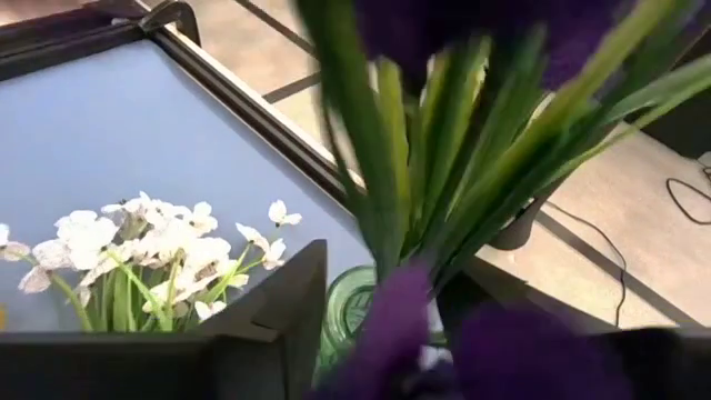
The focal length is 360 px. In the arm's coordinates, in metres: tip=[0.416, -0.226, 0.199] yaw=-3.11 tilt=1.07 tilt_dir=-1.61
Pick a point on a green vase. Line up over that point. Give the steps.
Green vase: pixel (349, 295)
Spot straight below the gripper: (387, 258)
Offset right in the picture ≈ -0.004 m
Offset up in the picture ≈ 0.018 m, ignoring height (the point only appears below the landing spot because of the viewpoint)
Picture right, in the arm's axes = (cos(yaw), sin(yaw)) = (cos(-3.11), sin(-3.11)) = (-1.000, -0.032)
Picture up, in the arm's axes = (-sin(yaw), cos(yaw)) = (0.032, -1.000)
Move = offset right * picture right + offset up * picture up = -0.004 * (-1.000, -0.032) + 0.018 * (0.032, -1.000) = (0.005, -0.018) m
Target = tip + move = (0.416, -0.226) + (0.005, -0.018) = (0.421, -0.244) m
Length of the move = sqrt(0.005^2 + (-0.018)^2) = 0.019 m
Already lined up (within 0.02 m)? 0.019 < 0.02, so yes
